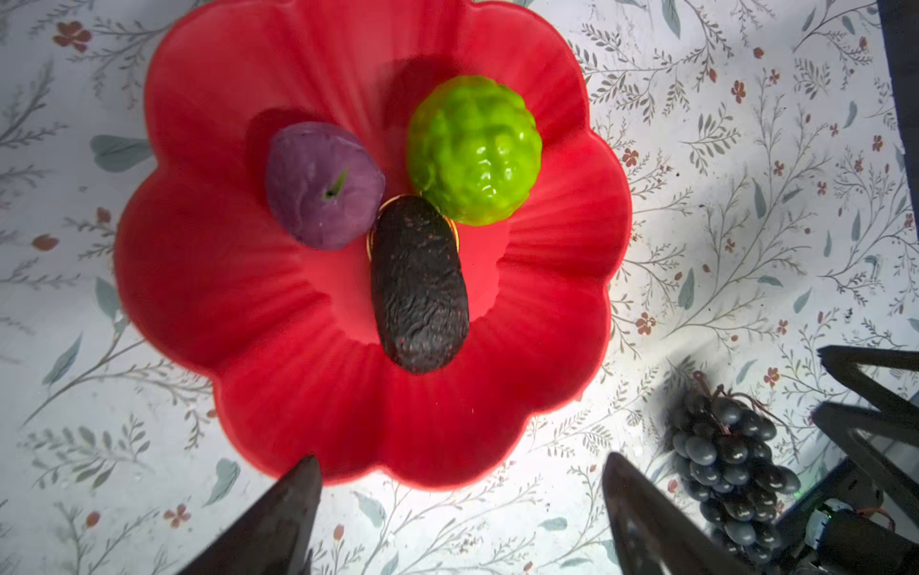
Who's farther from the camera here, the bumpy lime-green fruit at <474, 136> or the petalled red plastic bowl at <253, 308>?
petalled red plastic bowl
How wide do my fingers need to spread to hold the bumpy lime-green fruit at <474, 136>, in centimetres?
6.9
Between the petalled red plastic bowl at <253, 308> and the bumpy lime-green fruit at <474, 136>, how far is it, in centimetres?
13.9
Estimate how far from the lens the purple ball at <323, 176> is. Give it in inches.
5.7
